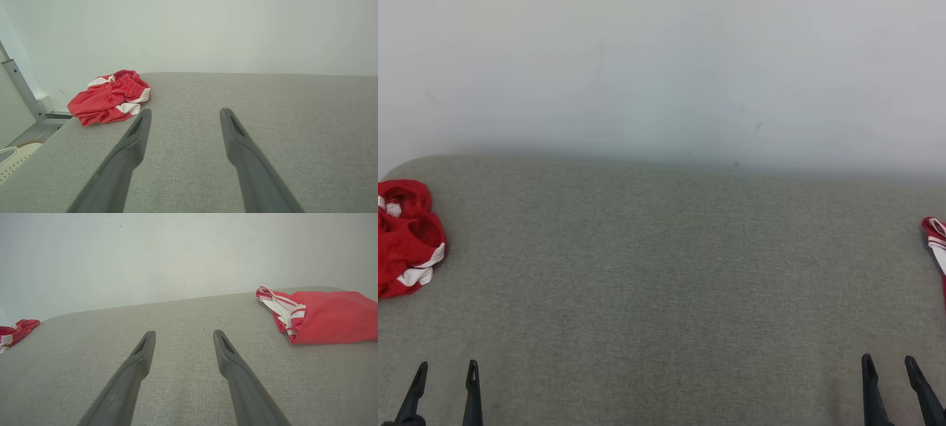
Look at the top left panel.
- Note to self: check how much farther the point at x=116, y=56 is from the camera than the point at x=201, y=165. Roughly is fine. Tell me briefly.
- The point at x=116, y=56 is farther by 44 centimeters.
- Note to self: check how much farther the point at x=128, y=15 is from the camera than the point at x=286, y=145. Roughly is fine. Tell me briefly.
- The point at x=128, y=15 is farther by 35 centimeters.
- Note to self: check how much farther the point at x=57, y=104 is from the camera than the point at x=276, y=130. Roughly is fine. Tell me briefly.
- The point at x=57, y=104 is farther by 57 centimeters.
